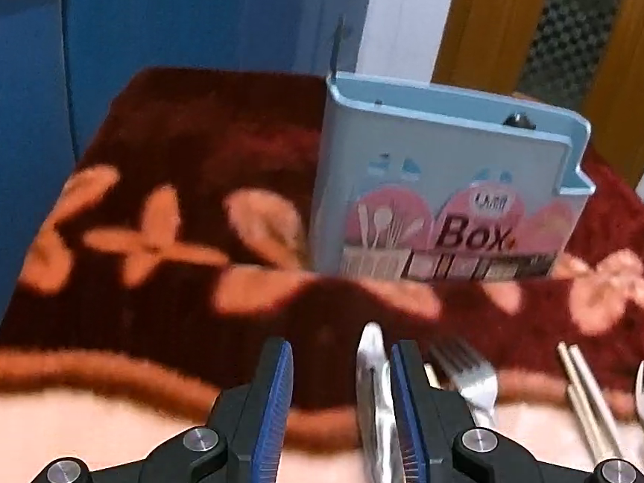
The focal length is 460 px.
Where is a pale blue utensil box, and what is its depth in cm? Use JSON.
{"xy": [428, 188], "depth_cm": 25.8}
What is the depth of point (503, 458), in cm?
7.2
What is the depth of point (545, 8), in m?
1.30
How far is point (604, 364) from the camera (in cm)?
25.9
